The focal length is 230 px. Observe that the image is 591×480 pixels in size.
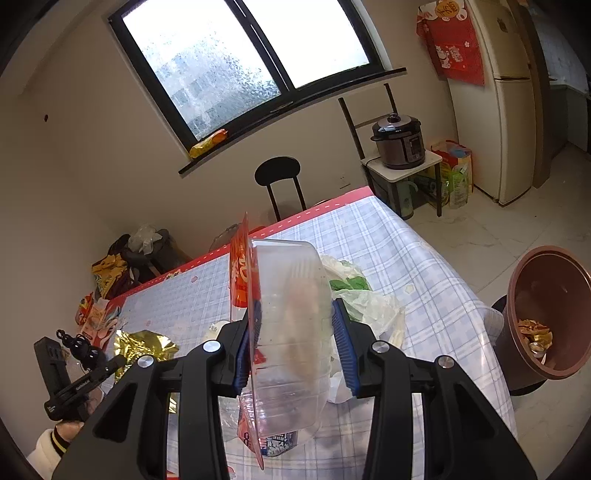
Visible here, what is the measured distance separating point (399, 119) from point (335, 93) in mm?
419

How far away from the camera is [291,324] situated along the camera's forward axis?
0.101 metres

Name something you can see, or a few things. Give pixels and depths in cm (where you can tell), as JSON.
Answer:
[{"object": "big window", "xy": [236, 62]}, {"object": "tall fridge", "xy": [514, 122]}, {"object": "clear plastic tray", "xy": [289, 325]}, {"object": "black chair", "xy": [278, 172], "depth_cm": 103.4}, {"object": "rice cooker", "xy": [399, 142], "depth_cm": 96.5}]

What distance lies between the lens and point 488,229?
1024mm

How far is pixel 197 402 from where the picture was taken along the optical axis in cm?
4.8

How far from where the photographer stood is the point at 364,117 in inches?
47.88

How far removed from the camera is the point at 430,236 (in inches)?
48.29

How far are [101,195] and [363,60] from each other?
2067 mm

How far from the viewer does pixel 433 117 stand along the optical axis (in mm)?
1225

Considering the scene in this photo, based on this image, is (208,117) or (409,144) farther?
(208,117)

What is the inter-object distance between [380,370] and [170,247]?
161.5 cm

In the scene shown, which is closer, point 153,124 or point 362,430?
point 362,430

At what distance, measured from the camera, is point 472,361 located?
180 mm

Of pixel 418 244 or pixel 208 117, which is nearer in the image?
pixel 418 244

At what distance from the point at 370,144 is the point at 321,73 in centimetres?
57.7

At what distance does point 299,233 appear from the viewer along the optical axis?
0.566 metres

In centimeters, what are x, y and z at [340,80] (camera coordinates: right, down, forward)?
(29.5, -105.9, 116.0)

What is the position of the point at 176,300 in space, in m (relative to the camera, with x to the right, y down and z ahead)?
(-0.357, 0.166, 0.611)
